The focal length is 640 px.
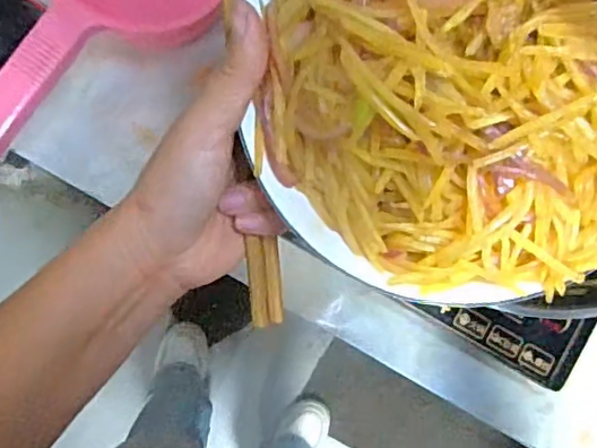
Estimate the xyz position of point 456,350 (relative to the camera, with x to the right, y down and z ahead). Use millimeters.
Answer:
(142, 113, 550)

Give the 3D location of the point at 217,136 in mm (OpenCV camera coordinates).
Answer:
(-31, -33, 263)

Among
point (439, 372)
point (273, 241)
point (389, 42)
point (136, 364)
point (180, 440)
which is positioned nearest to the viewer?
point (389, 42)

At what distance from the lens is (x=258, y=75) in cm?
26.1

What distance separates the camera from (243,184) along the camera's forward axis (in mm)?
289

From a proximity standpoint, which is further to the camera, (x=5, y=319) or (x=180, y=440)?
(x=180, y=440)

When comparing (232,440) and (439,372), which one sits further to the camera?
(232,440)

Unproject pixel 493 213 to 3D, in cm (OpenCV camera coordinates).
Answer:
(7.6, -0.3, 24.3)

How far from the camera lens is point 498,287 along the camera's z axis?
0.878 feet

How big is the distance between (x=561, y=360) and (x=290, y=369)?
0.827m

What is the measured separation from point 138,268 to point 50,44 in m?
0.257

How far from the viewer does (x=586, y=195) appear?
0.254 metres

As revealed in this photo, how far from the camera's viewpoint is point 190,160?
26.3 cm

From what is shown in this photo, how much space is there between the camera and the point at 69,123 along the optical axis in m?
0.542

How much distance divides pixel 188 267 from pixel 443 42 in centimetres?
14.1

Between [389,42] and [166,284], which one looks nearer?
[389,42]

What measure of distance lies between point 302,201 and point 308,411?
96.8 cm

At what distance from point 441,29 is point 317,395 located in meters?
1.110

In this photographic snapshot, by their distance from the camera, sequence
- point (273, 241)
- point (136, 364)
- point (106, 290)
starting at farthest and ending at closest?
point (136, 364)
point (273, 241)
point (106, 290)

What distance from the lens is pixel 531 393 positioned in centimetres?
55.4

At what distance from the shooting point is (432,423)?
125.9 cm

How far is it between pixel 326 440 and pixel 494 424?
0.709 m

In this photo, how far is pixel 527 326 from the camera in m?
0.503
